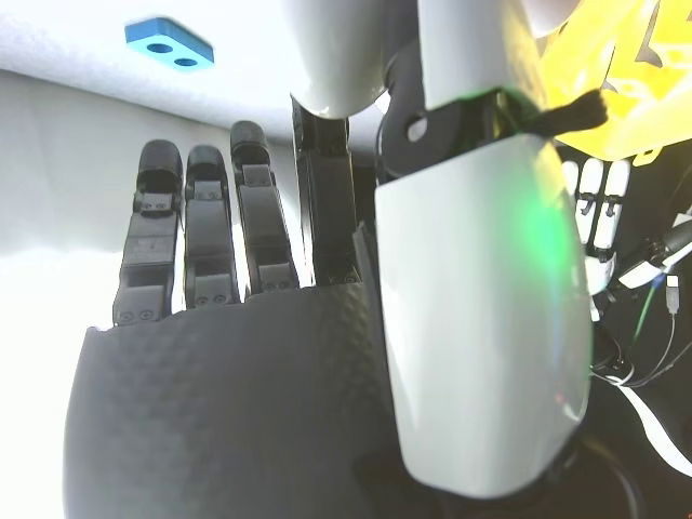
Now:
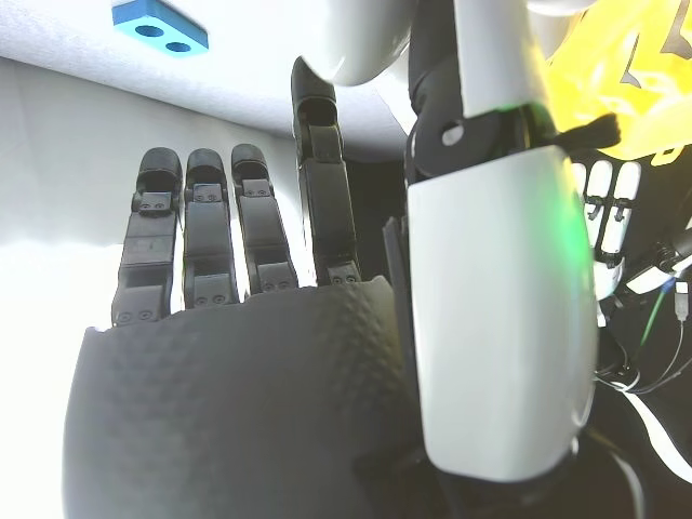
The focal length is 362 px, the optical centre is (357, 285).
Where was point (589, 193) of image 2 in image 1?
[582, 189]
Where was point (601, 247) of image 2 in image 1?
[594, 242]
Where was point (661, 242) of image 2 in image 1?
[650, 238]
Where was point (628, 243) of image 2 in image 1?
[619, 238]
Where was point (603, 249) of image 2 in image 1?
[596, 244]
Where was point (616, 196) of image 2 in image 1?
[607, 192]
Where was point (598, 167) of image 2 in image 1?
[589, 165]
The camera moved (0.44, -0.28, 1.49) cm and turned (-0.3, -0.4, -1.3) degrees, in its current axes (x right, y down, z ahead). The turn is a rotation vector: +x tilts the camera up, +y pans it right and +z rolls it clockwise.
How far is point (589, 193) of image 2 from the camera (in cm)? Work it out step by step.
Same point in image 1: (582, 189)
Lens distortion: small
Without the rotation = (582, 189) rotated by (0.3, 0.4, 1.3) degrees = (588, 192)
Shift in x = 588 - 589 = -1 px, too small to triangulate
Estimated depth ≈ 49.2 cm
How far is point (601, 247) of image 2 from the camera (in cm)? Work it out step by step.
Same point in image 1: (594, 242)
Lens distortion: small
Without the rotation = (594, 242) rotated by (0.3, 0.4, 1.3) degrees = (599, 245)
Shift in x = 599 - 601 = -2 px, too small to triangulate
Estimated depth ≈ 51.8 cm
